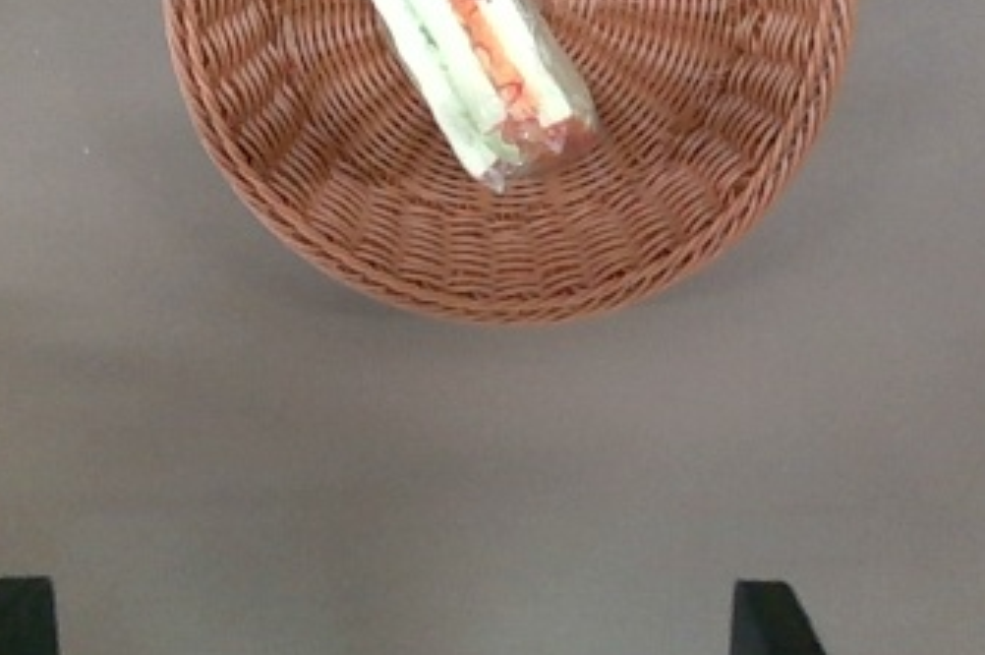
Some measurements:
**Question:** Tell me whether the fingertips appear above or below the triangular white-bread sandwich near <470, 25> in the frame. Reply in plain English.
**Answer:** In the frame, the fingertips are below the triangular white-bread sandwich near <470, 25>.

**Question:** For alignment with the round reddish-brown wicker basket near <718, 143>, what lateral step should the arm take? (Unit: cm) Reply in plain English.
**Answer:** Relative to the jaws, the side-to-side position of the round reddish-brown wicker basket near <718, 143> is 12.0 cm to the right.

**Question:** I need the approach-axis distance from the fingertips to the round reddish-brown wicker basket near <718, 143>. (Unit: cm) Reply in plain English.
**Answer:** Only counting the approach direction, the round reddish-brown wicker basket near <718, 143> is forward of the fingertip plane by 37.4 cm.

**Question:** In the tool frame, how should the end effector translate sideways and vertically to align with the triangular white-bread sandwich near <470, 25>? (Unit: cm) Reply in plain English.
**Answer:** In the end effector's frame, pointing the fingers straight at the triangular white-bread sandwich near <470, 25> calls for a shift of 0.7 cm to the right and 8.4 cm up.

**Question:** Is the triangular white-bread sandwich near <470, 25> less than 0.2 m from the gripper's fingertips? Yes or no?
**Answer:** No

